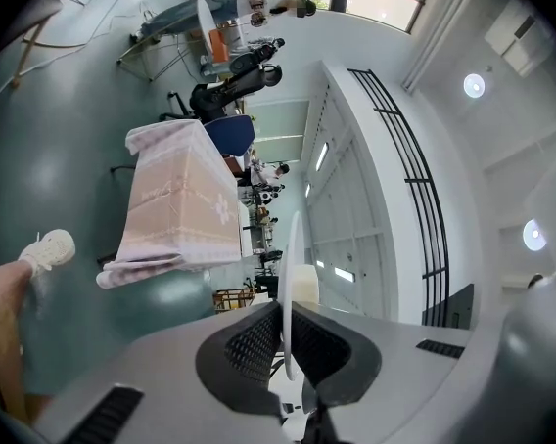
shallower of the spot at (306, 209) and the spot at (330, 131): The spot at (330, 131)
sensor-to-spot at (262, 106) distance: 3.65 m
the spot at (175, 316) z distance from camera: 1.01 m
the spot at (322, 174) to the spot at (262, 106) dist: 2.72 m
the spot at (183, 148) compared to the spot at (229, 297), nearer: The spot at (183, 148)
